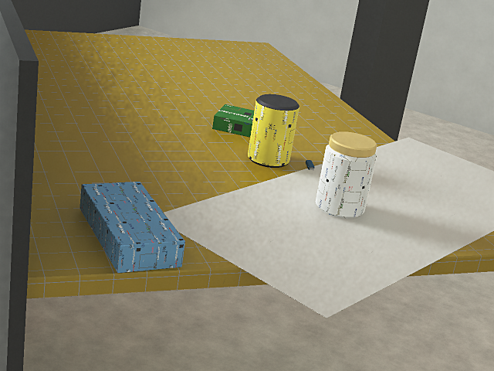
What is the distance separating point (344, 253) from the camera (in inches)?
47.80

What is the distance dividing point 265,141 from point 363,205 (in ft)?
0.72

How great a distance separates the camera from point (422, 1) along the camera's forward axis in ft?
8.98

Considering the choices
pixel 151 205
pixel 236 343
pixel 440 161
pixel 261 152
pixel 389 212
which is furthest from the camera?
pixel 236 343

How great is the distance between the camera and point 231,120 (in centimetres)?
159.0

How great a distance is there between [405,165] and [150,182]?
0.50 meters

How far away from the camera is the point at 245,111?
1639 millimetres

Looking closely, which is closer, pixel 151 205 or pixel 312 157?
pixel 151 205

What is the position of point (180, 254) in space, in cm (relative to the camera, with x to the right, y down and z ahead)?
(-8.5, 8.8, 110.1)

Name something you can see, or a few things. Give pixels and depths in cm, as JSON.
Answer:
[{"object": "jar", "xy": [346, 175], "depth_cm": 128.7}]

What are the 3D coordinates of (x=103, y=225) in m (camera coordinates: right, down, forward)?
(-0.187, 0.052, 1.120)

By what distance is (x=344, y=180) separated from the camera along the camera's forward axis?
50.83 inches

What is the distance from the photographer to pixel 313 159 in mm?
1536

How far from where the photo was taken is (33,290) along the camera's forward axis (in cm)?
104.0

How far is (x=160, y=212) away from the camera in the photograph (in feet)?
3.80

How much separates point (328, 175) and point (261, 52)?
938 millimetres

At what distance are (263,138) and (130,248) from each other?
450 mm

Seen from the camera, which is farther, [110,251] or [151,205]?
[151,205]
